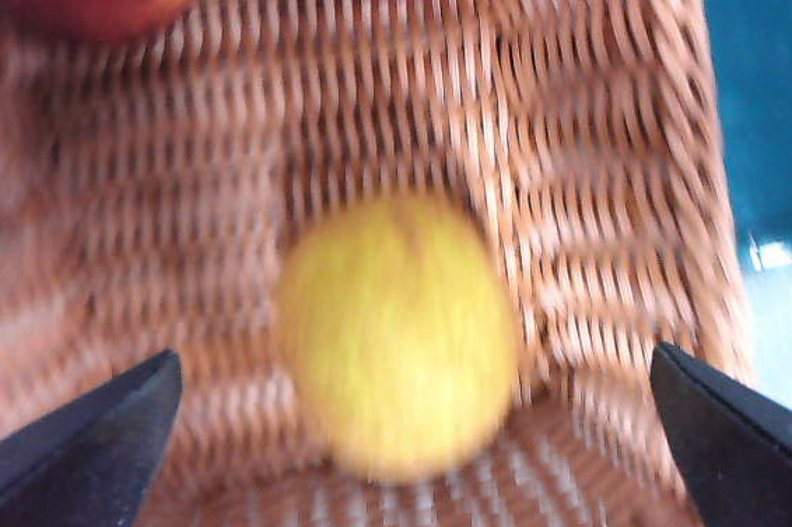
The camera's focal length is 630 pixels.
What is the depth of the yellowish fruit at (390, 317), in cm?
15.6
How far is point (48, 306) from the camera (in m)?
0.167
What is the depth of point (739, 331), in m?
0.146
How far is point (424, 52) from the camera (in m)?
0.186
